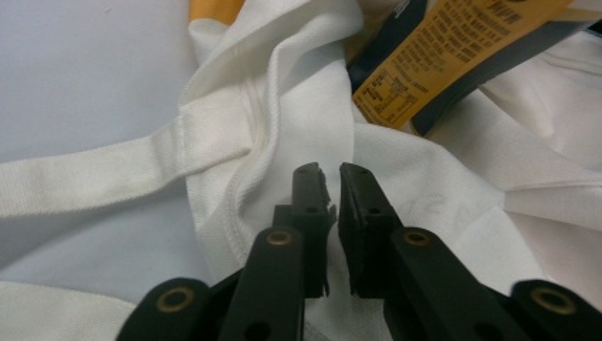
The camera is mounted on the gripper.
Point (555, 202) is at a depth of 5.2 inches.
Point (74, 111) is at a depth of 5.6 inches.
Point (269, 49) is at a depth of 4.8 inches.
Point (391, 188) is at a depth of 4.4 inches.
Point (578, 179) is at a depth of 5.0 inches.
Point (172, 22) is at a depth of 7.0 inches.
